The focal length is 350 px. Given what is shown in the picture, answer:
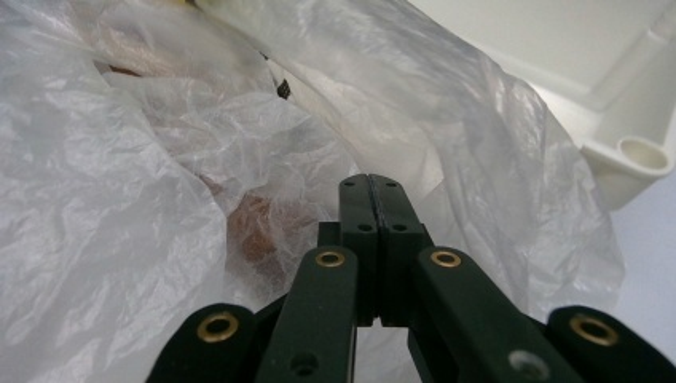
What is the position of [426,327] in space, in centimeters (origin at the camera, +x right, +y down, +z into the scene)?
(1.8, 2.8, 7.1)

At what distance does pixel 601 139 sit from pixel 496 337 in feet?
0.77

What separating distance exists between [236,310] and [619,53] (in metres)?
0.32

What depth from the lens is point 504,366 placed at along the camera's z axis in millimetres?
47

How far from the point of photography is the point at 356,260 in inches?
2.80

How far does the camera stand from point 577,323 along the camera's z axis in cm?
5.8

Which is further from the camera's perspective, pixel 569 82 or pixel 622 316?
pixel 569 82

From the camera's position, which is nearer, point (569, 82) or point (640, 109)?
point (640, 109)

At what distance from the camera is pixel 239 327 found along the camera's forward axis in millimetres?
58

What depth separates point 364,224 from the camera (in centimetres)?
8.4

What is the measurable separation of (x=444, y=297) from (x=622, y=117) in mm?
225

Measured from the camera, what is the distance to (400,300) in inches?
3.16

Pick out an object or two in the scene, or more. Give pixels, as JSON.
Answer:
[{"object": "film", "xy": [120, 160]}, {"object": "bag", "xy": [517, 174]}]

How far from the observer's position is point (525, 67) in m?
0.29

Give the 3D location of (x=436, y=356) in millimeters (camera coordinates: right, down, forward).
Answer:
(19, 32, 67)

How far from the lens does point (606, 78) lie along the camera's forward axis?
0.26 meters

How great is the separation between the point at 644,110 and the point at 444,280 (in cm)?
18.6
